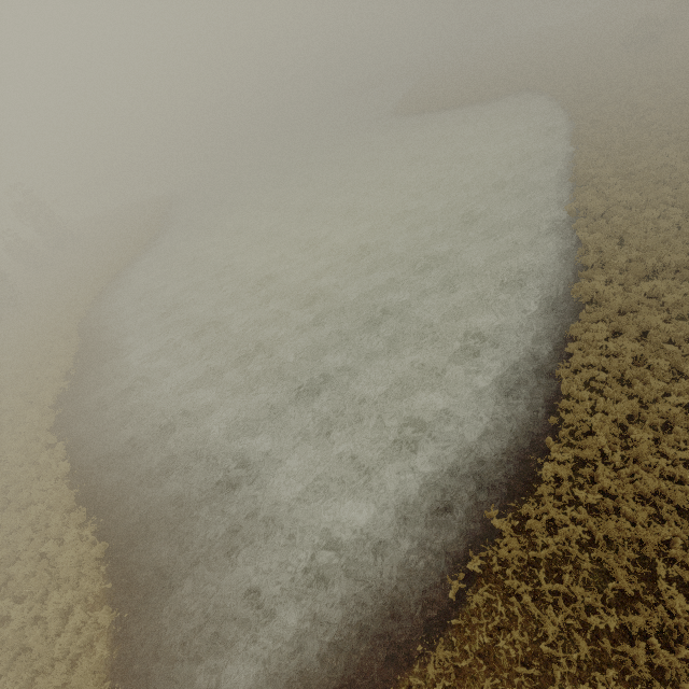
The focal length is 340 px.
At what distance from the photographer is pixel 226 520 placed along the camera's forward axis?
12.4 meters

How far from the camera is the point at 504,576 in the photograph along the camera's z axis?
9008 mm

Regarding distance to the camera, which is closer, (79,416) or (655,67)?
(79,416)

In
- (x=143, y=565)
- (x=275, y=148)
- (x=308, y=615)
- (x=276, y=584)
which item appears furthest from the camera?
(x=275, y=148)

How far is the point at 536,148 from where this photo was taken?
27.5 m

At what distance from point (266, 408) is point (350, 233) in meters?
16.3

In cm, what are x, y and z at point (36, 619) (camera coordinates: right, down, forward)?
(-1042, 929, 1163)

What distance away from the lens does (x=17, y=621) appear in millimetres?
11164

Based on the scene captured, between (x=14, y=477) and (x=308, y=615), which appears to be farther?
(x=14, y=477)

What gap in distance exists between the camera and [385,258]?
22.4 m

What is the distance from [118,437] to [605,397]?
20768 millimetres

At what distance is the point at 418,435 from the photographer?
12.8 meters

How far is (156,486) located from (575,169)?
2973 cm

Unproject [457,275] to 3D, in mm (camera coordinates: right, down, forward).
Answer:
(6215, -3836, 19031)

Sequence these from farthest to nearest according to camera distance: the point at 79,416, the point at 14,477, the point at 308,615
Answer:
the point at 79,416 → the point at 14,477 → the point at 308,615

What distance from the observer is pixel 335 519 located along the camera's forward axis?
1145 centimetres

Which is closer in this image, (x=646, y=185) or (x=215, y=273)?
(x=646, y=185)
